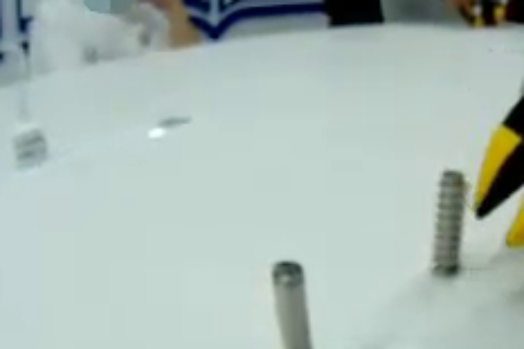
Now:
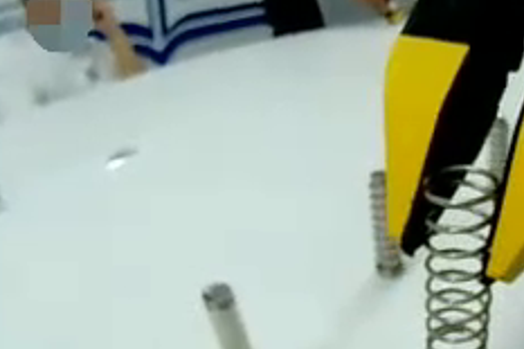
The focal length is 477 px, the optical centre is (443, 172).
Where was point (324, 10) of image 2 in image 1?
[385, 5]
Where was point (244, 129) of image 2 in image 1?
[303, 112]
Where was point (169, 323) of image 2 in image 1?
[222, 292]
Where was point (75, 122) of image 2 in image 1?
[129, 84]
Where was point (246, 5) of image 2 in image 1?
out of view
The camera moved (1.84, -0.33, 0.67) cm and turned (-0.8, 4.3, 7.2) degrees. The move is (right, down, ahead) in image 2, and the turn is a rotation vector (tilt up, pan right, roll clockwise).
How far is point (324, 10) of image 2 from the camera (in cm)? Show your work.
Match in image 1: (385, 5)
Lens distortion: too large to triangulate
Estimated depth ≈ 147.4 cm
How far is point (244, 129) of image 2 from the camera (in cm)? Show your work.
Match in image 1: (303, 112)
Lens distortion: too large to triangulate
Estimated depth ≈ 49.2 cm
